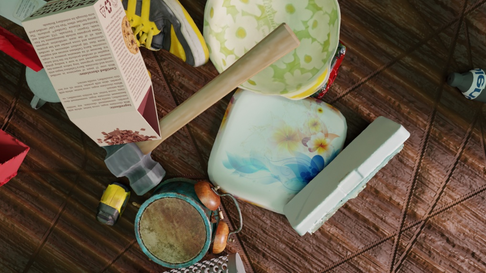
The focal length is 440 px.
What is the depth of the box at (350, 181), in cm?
61.9
